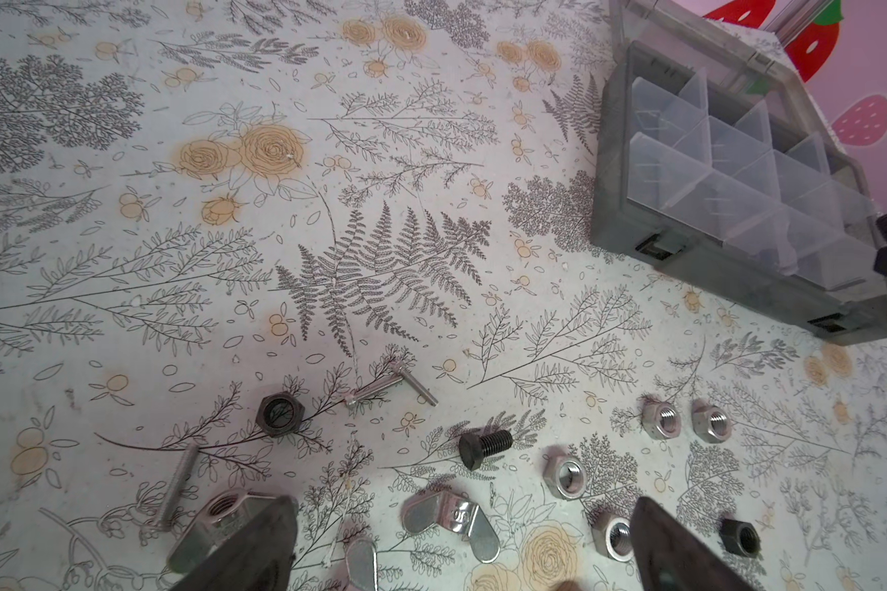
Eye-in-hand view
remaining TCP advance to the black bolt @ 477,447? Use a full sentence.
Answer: The approach depth from the fingertips to the black bolt @ 477,447 is about 8.2 cm.
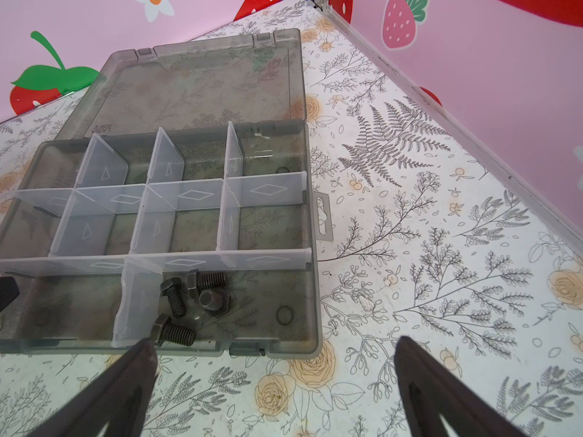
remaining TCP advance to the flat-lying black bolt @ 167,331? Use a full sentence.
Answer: The approach depth from the fingertips to the flat-lying black bolt @ 167,331 is about 8.2 cm.
